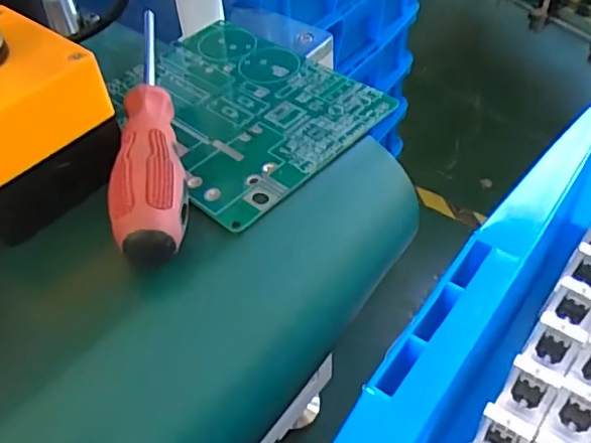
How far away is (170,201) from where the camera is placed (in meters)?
0.244

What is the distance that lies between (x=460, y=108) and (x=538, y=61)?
0.864 ft

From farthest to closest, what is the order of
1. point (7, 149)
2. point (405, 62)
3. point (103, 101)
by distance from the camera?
1. point (405, 62)
2. point (103, 101)
3. point (7, 149)

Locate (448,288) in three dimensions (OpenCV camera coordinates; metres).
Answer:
(0.081, 0.035, 0.318)

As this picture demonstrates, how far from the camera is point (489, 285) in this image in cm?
31.4

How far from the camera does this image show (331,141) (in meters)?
0.305

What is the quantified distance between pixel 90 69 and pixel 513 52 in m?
1.638

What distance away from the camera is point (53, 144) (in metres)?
0.258

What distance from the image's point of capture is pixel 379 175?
312 millimetres

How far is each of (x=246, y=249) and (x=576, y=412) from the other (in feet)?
0.646

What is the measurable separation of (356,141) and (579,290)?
6.53 inches

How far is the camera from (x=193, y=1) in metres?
0.500

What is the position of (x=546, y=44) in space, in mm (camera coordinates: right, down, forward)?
(673, -475, 1619)

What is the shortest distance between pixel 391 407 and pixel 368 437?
0.69 inches

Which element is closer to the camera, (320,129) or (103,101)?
(103,101)

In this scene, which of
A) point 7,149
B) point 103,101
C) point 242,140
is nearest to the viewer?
point 7,149

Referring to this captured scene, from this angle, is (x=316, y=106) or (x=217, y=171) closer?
(x=217, y=171)

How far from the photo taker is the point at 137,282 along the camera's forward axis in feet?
0.862

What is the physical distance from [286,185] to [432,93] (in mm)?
1688

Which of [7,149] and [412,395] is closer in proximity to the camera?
[7,149]

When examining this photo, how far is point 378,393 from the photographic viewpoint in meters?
0.276

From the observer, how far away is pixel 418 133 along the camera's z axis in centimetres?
191.4

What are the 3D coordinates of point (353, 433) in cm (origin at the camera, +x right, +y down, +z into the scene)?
(2.6, 9.4, 26.6)
